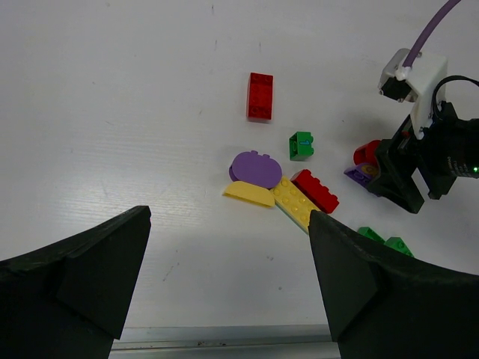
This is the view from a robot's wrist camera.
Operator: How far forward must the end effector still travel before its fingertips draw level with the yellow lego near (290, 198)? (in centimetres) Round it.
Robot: 14 centimetres along the approach axis.
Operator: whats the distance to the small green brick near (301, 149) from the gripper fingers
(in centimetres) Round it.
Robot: That's about 25 centimetres.
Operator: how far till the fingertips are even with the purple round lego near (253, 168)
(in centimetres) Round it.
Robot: That'd be 16 centimetres.
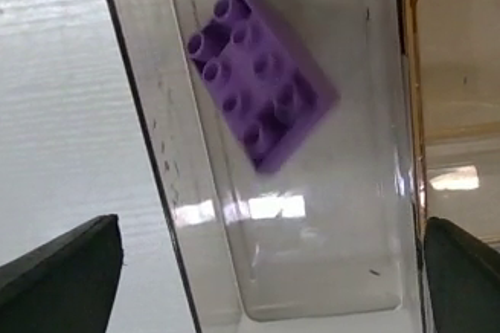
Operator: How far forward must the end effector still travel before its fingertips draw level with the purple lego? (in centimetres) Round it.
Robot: 6 centimetres along the approach axis.
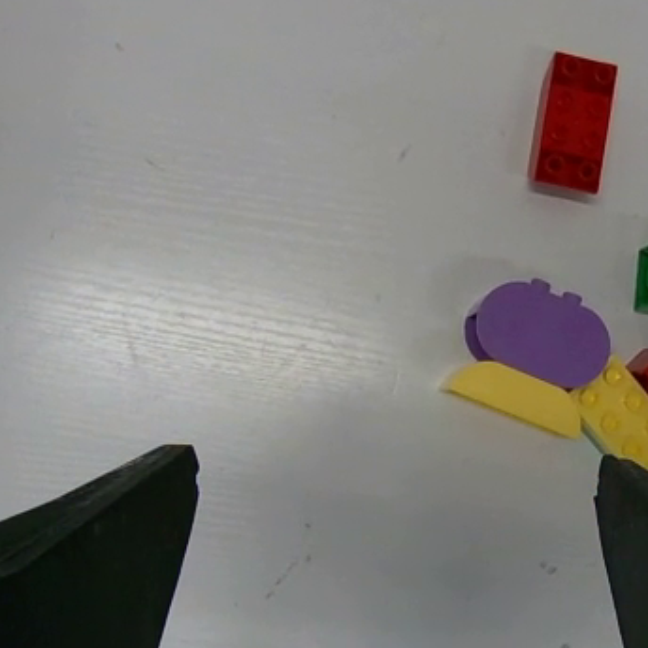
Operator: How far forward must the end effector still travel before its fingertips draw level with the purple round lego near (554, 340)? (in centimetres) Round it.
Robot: 15 centimetres along the approach axis.
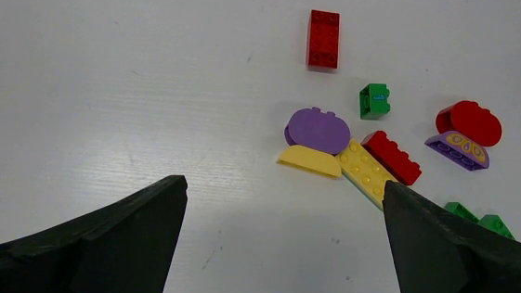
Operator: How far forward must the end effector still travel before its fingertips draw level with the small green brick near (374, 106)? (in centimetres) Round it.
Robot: 19 centimetres along the approach axis.
